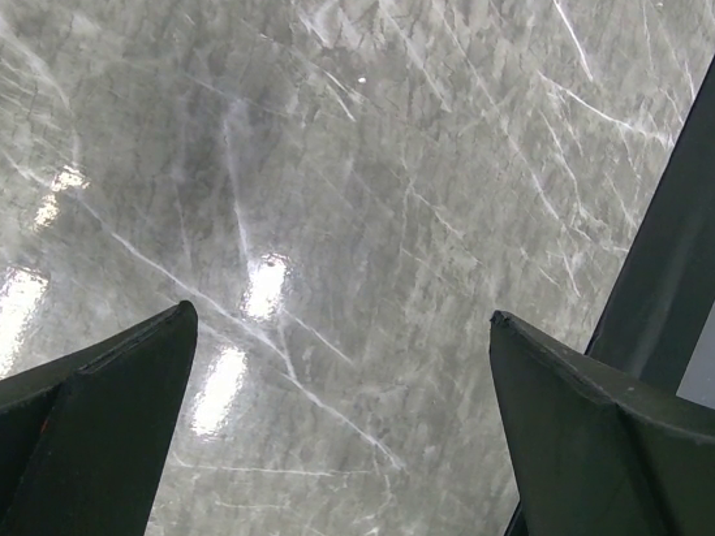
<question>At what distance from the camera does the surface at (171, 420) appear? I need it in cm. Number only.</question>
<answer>13</answer>
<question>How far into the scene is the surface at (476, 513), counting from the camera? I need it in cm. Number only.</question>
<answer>38</answer>
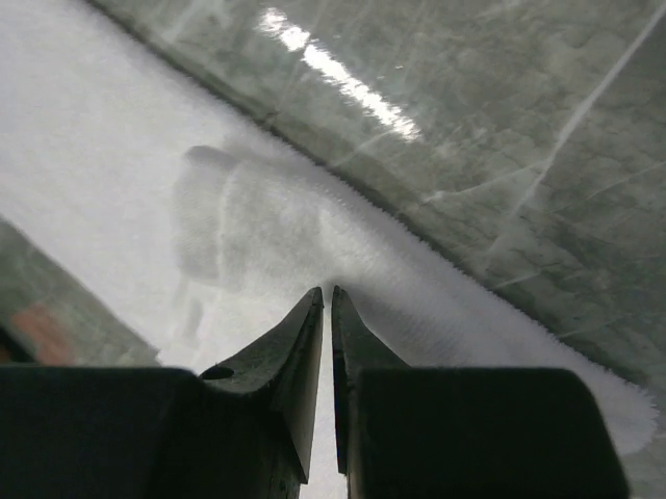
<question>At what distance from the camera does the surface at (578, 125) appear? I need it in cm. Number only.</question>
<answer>10</answer>
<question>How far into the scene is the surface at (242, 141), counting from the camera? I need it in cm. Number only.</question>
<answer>15</answer>
